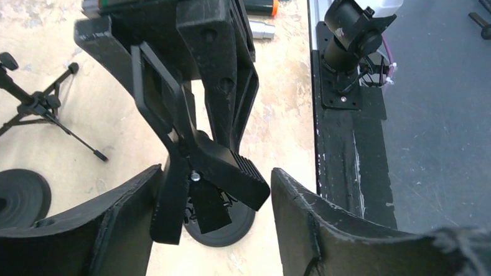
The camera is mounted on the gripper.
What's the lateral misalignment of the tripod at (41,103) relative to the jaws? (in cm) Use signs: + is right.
-26.8
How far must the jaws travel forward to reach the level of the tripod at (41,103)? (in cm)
20.5
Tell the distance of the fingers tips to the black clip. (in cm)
2.2
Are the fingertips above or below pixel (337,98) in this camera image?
below
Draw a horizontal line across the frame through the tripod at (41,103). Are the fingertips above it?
no
